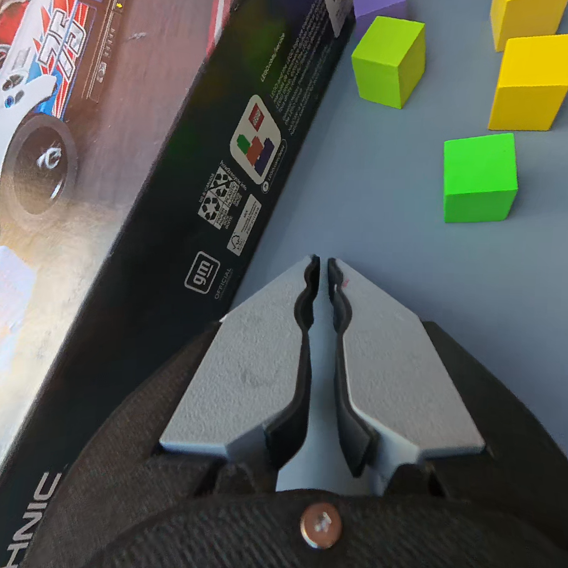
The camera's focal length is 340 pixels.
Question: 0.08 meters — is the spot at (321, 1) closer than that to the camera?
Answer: No.

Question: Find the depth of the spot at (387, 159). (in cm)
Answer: 16.6 centimeters.

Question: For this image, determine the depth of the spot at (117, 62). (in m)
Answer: 0.149 meters.

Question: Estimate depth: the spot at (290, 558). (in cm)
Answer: 4.6 centimeters.

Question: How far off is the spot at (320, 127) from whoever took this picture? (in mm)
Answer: 189 millimeters.

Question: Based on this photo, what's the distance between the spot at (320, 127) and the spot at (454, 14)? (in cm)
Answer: 9.3 centimeters.

